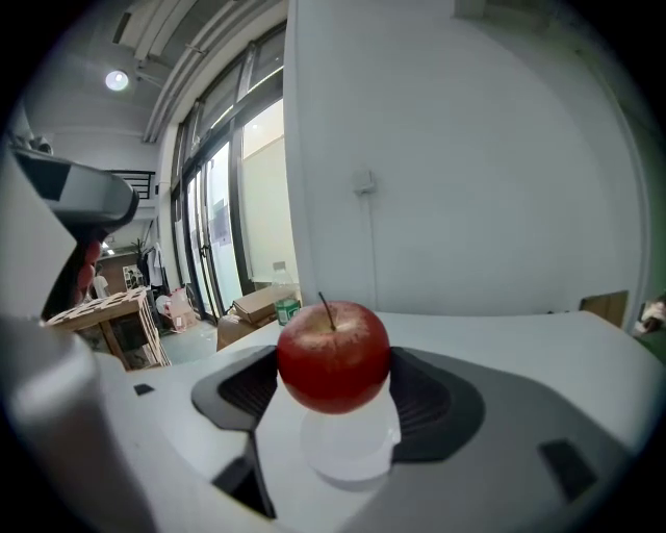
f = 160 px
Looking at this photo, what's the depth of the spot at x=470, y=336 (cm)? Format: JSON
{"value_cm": 30.9}
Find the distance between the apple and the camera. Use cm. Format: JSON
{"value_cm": 6.8}
